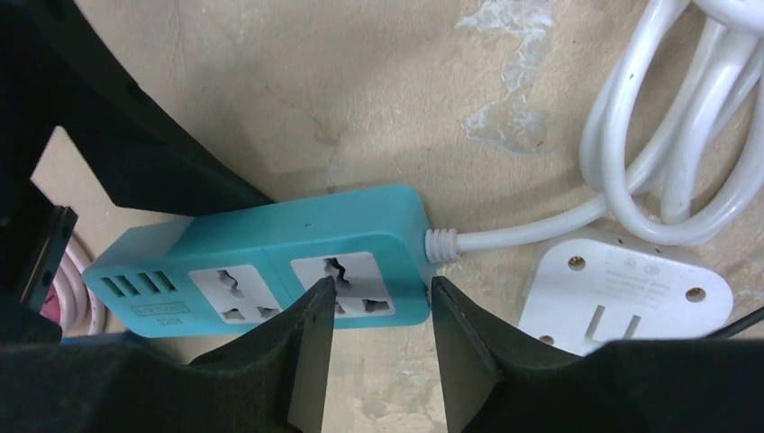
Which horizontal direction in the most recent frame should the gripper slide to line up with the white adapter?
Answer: Right.
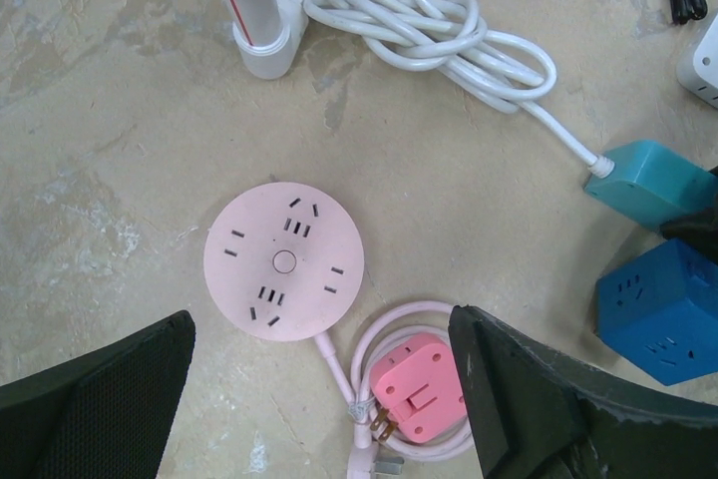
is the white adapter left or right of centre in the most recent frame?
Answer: Right.
